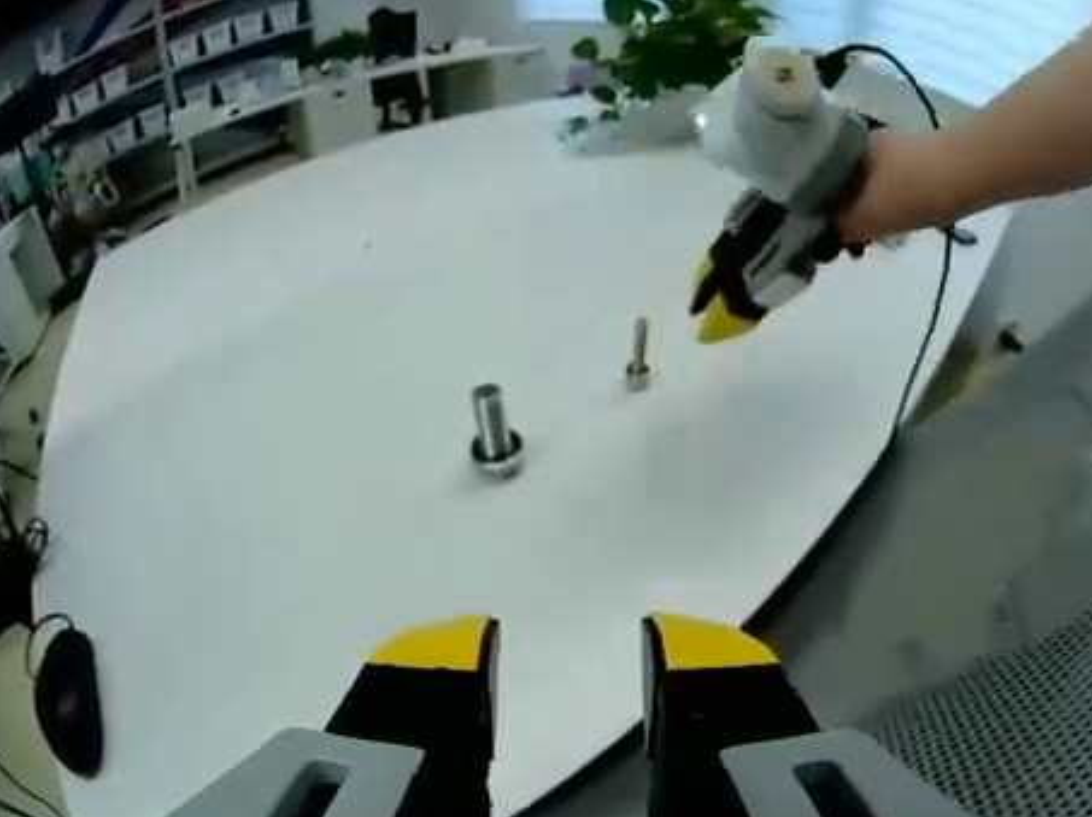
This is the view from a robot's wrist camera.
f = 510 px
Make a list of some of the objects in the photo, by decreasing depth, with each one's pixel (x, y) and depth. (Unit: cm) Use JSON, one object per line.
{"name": "white storage bin", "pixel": [283, 18], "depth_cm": 332.2}
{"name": "white storage bin", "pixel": [251, 25], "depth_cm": 318.7}
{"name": "black office chair", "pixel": [391, 32], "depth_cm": 287.7}
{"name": "white desk", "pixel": [333, 114], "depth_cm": 240.4}

